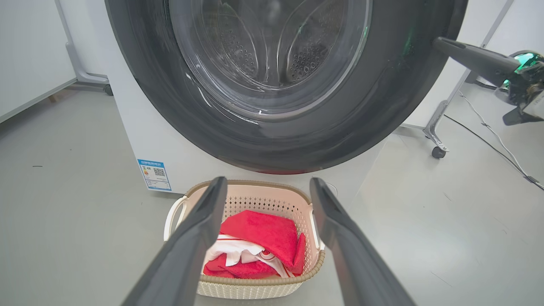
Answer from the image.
the washing machine at (140, 140) distance from viewpoint (centimetres) = 42
the surface at (290, 287) → the blue label at (154, 174) length (centimetres) = 38
the surface at (335, 32) camera distance (centimetres) = 29
distance from camera to the blue label at (154, 174) (centimetres) = 48
the surface at (204, 42) distance from viewpoint (centimetres) = 31
